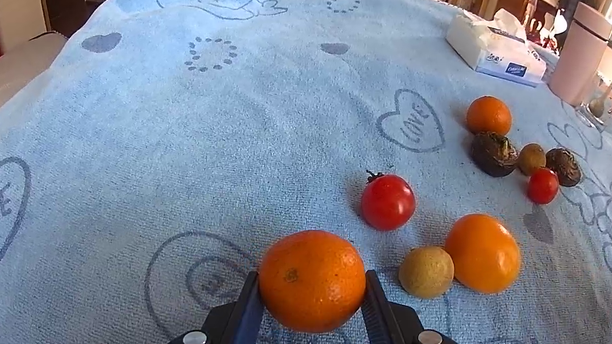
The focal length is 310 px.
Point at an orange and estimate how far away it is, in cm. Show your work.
Location: (310, 276)
Edge pixels: (259, 284), (365, 279)
Span in the image = sqrt((365 - 259)^2 + (284 - 279)^2) = 106 px
Real span: about 3.6 cm
Depth = focal length * real span / span in the image = 310 * 3.6 / 106 = 10.5 cm
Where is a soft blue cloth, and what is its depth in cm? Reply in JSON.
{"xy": [217, 112], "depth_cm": 20.8}
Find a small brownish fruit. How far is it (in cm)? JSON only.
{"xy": [426, 268], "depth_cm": 12.8}
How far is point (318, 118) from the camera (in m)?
0.218
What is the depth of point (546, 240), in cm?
17.4
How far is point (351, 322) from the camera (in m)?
0.132
